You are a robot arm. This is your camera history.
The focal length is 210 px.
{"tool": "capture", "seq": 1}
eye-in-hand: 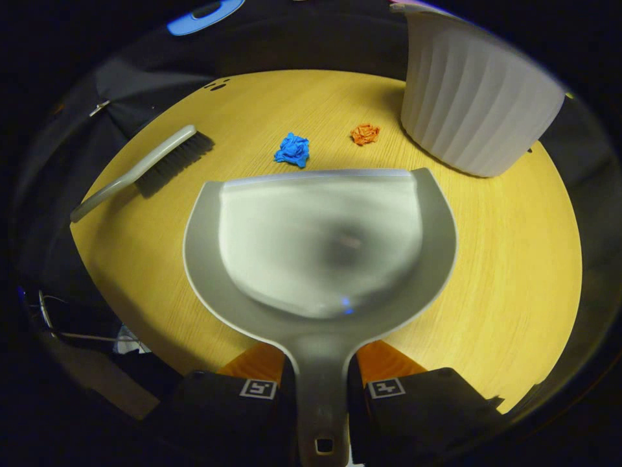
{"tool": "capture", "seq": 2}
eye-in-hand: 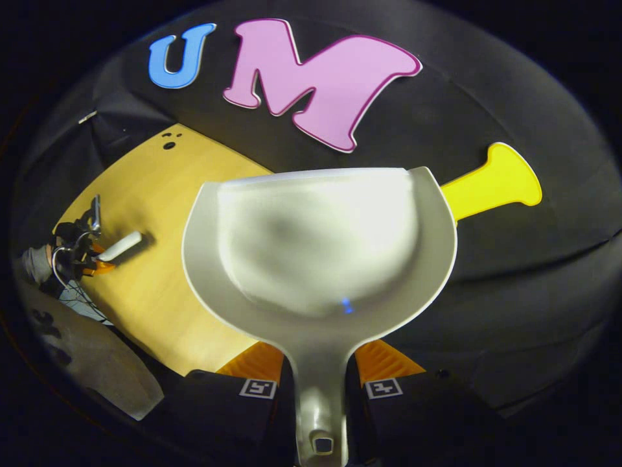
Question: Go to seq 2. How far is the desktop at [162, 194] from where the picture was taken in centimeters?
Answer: ~46.6 centimeters

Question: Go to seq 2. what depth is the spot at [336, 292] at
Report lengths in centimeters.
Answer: ~15.6 centimeters

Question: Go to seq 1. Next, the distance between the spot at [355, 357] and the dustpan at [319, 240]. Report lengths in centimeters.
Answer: ~10.8 centimeters

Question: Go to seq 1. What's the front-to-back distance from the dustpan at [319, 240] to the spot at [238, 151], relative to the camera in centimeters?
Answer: ~9.6 centimeters

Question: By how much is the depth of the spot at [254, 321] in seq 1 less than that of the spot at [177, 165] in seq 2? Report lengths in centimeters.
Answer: 39.2 centimeters

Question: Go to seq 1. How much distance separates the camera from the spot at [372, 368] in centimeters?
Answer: ~8.2 centimeters

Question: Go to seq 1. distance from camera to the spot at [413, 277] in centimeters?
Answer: ~14.0 centimeters

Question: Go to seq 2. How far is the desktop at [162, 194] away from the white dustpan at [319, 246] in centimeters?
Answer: ~53.7 centimeters

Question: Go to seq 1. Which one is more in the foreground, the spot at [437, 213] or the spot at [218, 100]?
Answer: the spot at [437, 213]

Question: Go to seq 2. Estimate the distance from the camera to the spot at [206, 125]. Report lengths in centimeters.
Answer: ~53.3 centimeters

